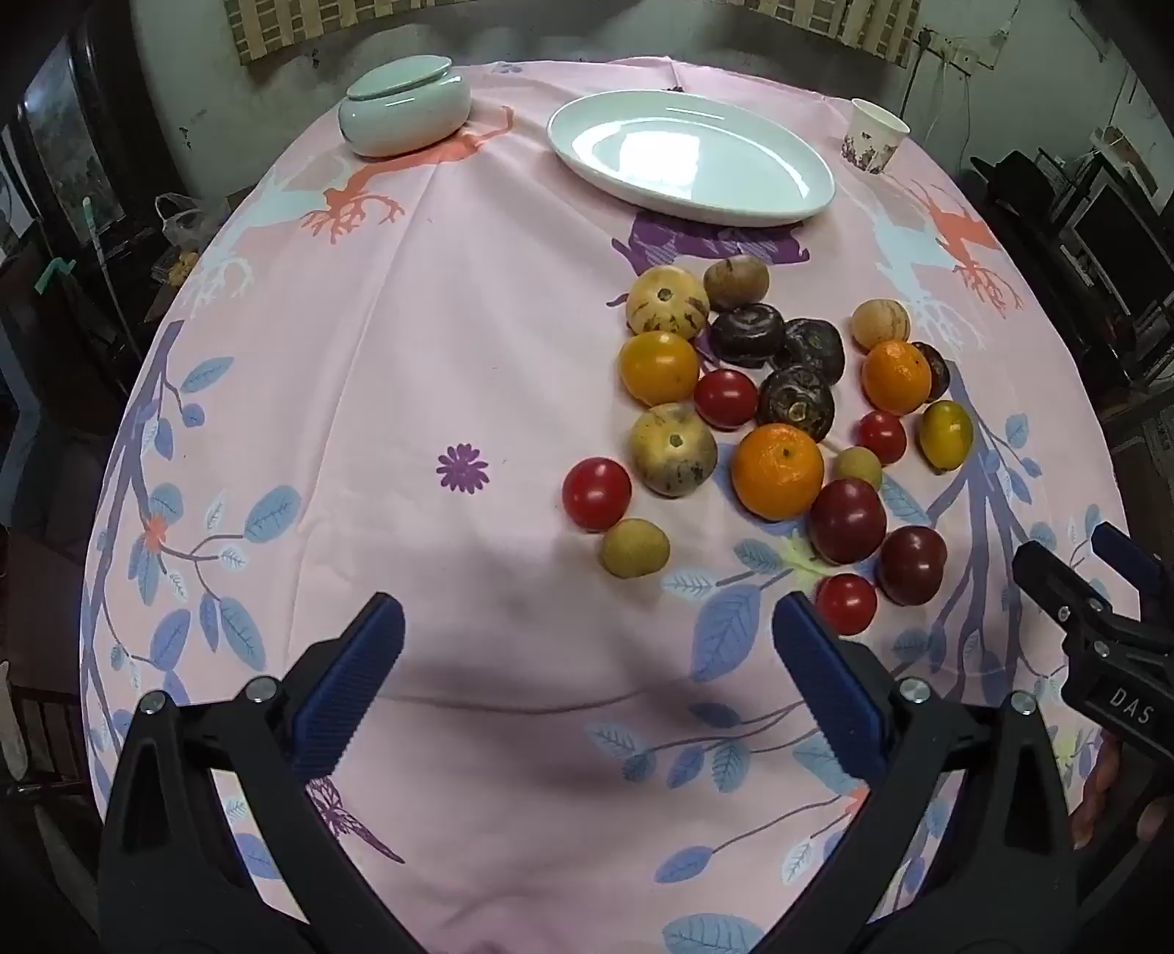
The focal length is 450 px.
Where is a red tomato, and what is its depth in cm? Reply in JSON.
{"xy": [596, 488], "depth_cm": 18.8}
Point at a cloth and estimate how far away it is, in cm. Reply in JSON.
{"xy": [376, 379], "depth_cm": 23.2}
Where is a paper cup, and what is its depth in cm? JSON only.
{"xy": [874, 137], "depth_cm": 30.9}
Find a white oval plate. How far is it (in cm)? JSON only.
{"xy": [679, 153], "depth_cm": 33.7}
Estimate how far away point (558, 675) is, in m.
0.177
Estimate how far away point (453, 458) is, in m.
0.215
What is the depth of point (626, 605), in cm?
19.0
